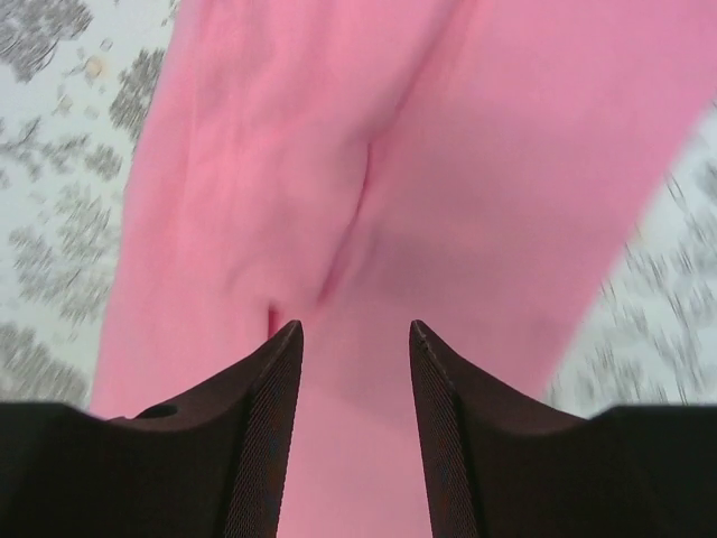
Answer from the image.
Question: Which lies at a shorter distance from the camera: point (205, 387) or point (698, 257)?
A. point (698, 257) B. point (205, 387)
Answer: B

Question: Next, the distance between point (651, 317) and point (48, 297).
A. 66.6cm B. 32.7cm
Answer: B

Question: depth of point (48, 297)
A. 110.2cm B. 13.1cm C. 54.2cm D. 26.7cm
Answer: D

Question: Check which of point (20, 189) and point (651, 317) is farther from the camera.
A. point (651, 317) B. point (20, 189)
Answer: B

